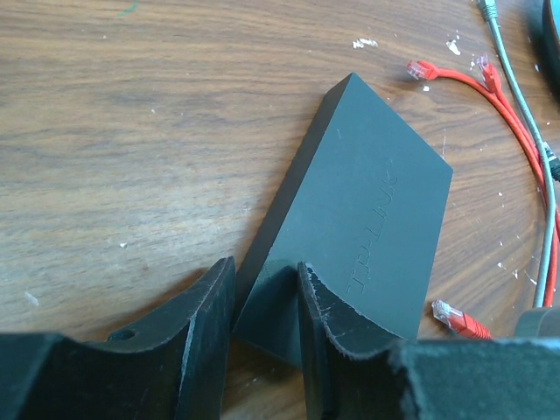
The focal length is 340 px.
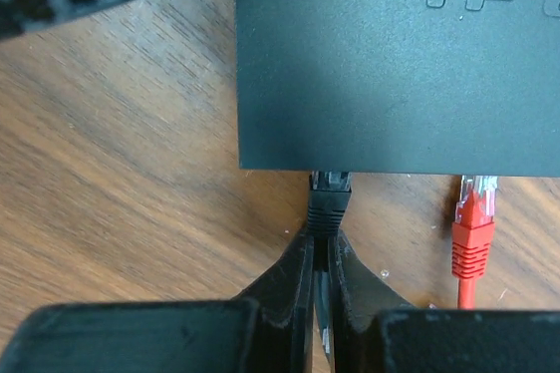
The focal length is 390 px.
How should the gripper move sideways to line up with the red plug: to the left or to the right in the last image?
right
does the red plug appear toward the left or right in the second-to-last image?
right
